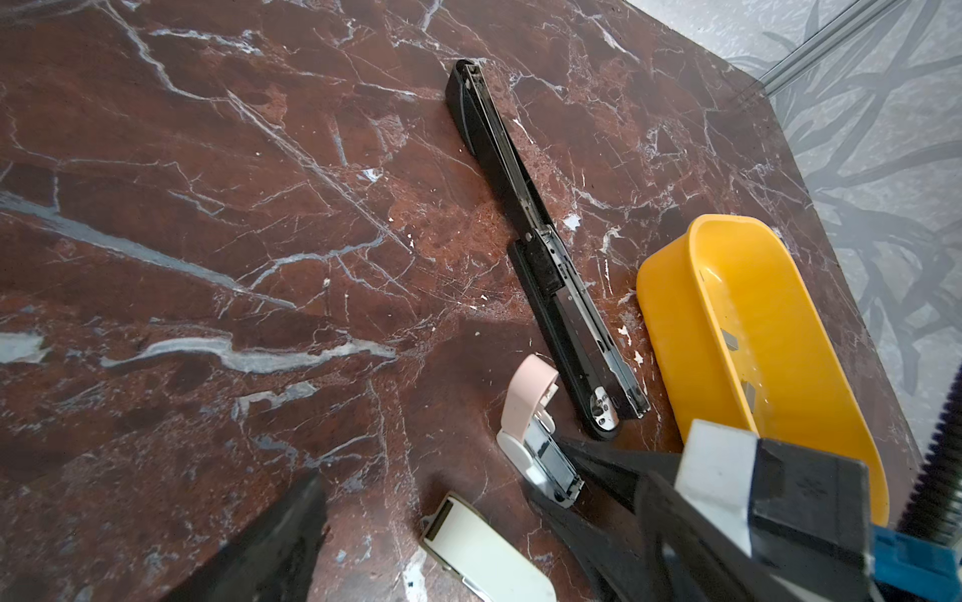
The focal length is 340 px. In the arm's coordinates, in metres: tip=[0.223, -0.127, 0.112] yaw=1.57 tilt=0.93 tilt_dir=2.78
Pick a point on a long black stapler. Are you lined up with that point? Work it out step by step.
Long black stapler: at (599, 381)
Going straight down, the gripper lands at: (392, 471)
Gap right in the picture ≈ 0.144 m
Gap up in the picture ≈ 0.051 m
Picture right, in the arm's axes = (cos(yaw), sin(yaw)) = (cos(1.57), sin(1.57)) = (0.001, 1.000)
Picture up, in the arm's axes = (-sin(yaw), cos(yaw)) = (-1.000, 0.001)
Move = gap right * picture right + gap up * picture up = 0.144 * (0.001, 1.000) + 0.051 * (-1.000, 0.001) = (-0.051, 0.144) m
Target = tip + move = (0.223, -0.127) + (-0.051, 0.144) = (0.172, 0.017) m
Distance to move = sqrt((-0.051)^2 + 0.144^2) = 0.153 m
Lined up (within 0.02 m)? 0.153 >= 0.02, so no
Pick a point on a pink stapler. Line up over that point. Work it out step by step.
Pink stapler: at (526, 442)
Going straight down, the gripper lands at: (392, 471)
Gap right in the picture ≈ 0.072 m
Gap up in the picture ≈ 0.013 m
Picture right, in the arm's axes = (cos(yaw), sin(yaw)) = (cos(1.57), sin(1.57)) = (0.001, 1.000)
Picture up, in the arm's axes = (-sin(yaw), cos(yaw)) = (-1.000, 0.001)
Move = gap right * picture right + gap up * picture up = 0.072 * (0.001, 1.000) + 0.013 * (-1.000, 0.001) = (-0.013, 0.072) m
Target = tip + move = (0.223, -0.127) + (-0.013, 0.072) = (0.210, -0.055) m
Distance to move = sqrt((-0.013)^2 + 0.072^2) = 0.073 m
Lined up to begin with (within 0.02 m)? 0.073 >= 0.02, so no
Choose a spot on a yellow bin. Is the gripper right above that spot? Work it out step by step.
Yellow bin: at (749, 366)
Going straight down, the gripper lands at: (392, 471)
Gap right in the picture ≈ 0.353 m
Gap up in the picture ≈ 0.077 m
Picture right, in the arm's axes = (cos(yaw), sin(yaw)) = (cos(1.57), sin(1.57)) = (0.001, 1.000)
Picture up, in the arm's axes = (-sin(yaw), cos(yaw)) = (-1.000, 0.001)
Move = gap right * picture right + gap up * picture up = 0.353 * (0.001, 1.000) + 0.077 * (-1.000, 0.001) = (-0.077, 0.353) m
Target = tip + move = (0.223, -0.127) + (-0.077, 0.353) = (0.146, 0.226) m
Distance to move = sqrt((-0.077)^2 + 0.353^2) = 0.361 m
Lined up (within 0.02 m)? 0.361 >= 0.02, so no
